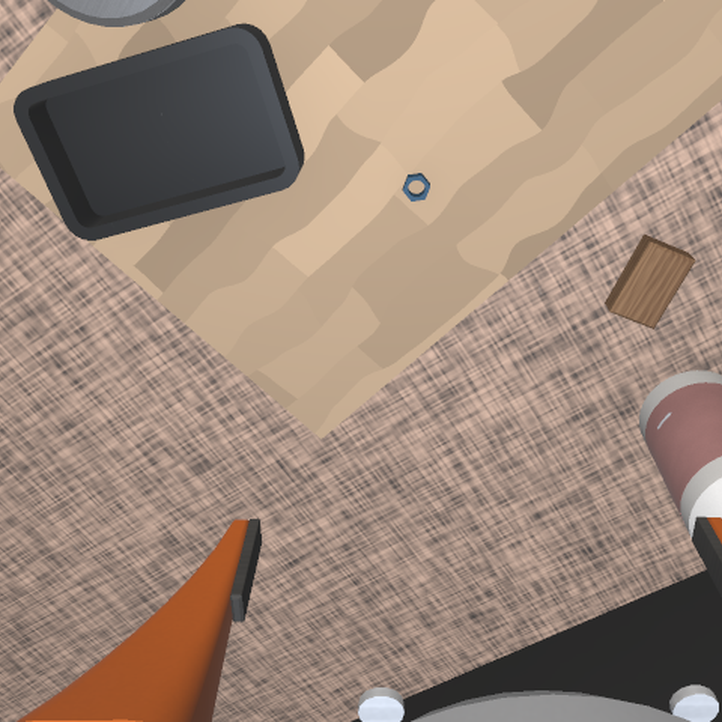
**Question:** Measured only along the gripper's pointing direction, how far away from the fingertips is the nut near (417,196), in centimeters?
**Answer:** Approx. 30.0cm.

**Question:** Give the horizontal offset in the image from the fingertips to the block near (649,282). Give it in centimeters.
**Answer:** Right by 12.4cm.

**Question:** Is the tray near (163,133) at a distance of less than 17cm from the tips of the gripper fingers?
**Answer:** No.

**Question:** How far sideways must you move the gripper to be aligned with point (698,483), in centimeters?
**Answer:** Right by 13.8cm.

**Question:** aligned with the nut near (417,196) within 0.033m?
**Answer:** Yes.

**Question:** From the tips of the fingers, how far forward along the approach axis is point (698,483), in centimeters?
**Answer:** Approx. 21.3cm.

